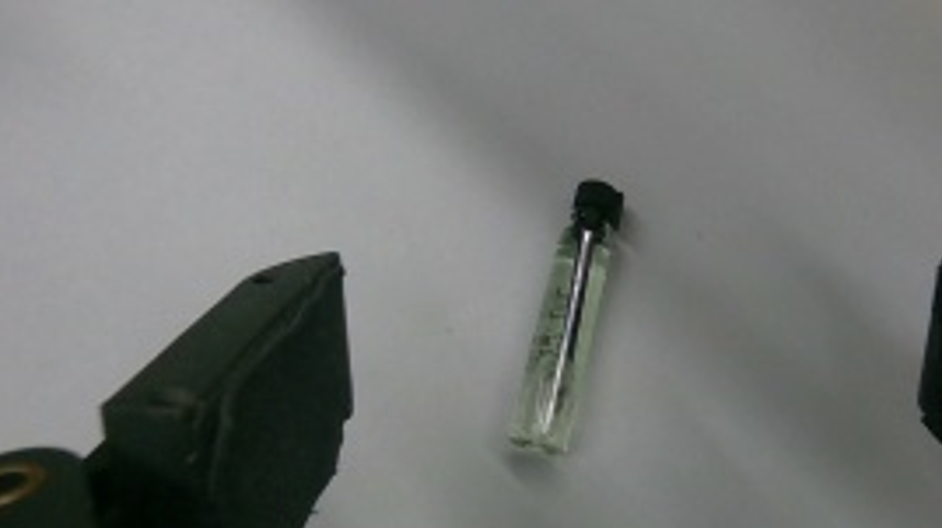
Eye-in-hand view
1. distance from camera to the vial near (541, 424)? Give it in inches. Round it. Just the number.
5
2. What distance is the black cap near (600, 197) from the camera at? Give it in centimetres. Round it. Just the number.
14
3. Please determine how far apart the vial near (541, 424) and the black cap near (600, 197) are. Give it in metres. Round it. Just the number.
0.04
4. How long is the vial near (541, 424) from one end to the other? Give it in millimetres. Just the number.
51
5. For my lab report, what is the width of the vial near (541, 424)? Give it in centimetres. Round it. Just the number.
1
